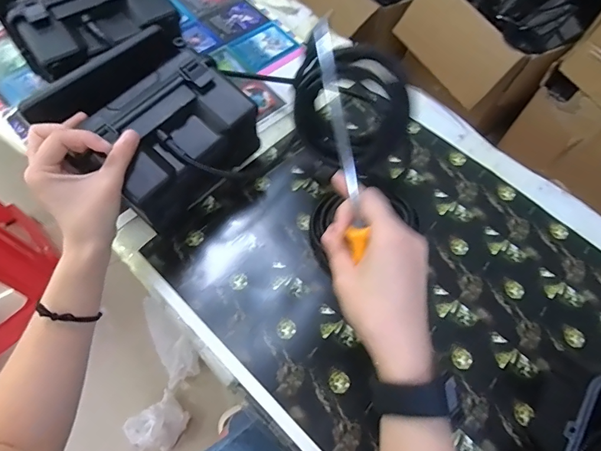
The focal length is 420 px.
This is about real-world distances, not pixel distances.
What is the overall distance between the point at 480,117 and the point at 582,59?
0.31m

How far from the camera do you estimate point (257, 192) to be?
501 millimetres

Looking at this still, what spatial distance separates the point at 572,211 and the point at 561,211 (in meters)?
0.01

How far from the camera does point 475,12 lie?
46.98 inches

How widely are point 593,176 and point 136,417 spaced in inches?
52.02

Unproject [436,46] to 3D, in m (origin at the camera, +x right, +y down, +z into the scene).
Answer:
(0.413, -0.542, 1.273)

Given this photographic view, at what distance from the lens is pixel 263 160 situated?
516 mm

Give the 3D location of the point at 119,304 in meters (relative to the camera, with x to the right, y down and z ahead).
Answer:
(-0.447, 0.195, 1.036)

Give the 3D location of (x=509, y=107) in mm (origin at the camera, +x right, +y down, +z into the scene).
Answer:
(644, -362, 1290)

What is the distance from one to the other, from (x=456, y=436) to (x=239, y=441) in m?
0.29

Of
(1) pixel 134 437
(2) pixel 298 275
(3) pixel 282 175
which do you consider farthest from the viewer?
(1) pixel 134 437

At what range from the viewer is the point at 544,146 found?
1231 mm

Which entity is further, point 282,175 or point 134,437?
point 134,437

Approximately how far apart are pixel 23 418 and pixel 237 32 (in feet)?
1.74

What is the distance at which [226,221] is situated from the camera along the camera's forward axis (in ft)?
1.59

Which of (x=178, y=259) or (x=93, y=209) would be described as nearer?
(x=93, y=209)

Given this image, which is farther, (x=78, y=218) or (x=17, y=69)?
(x=17, y=69)

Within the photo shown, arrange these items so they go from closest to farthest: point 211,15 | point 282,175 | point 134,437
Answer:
point 282,175 < point 211,15 < point 134,437

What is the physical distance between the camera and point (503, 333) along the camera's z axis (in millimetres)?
434

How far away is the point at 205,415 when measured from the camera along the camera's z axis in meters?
1.01

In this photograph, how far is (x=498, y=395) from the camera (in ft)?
1.33

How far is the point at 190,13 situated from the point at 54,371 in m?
0.50

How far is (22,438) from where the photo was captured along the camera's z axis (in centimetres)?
35.8
